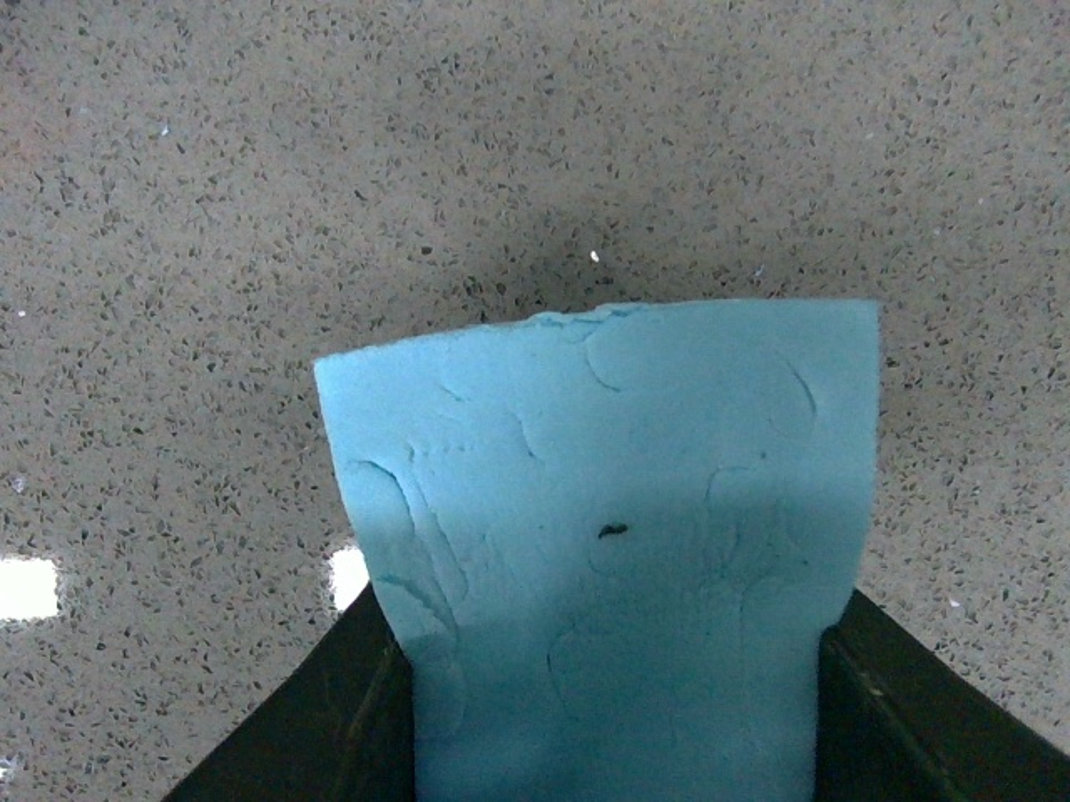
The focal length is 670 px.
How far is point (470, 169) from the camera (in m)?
0.196
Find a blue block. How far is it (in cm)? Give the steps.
Location: (607, 505)
Endpoints: (363, 551), (861, 551)
Size in the image = 861 − 363 = 498 px
Actual size ≈ 5.3 cm
Distance from the camera = focal length × actual size ÷ size in the image = 670 × 5.3 ÷ 498 = 7.1 cm
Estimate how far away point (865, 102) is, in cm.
20.0
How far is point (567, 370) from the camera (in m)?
0.070
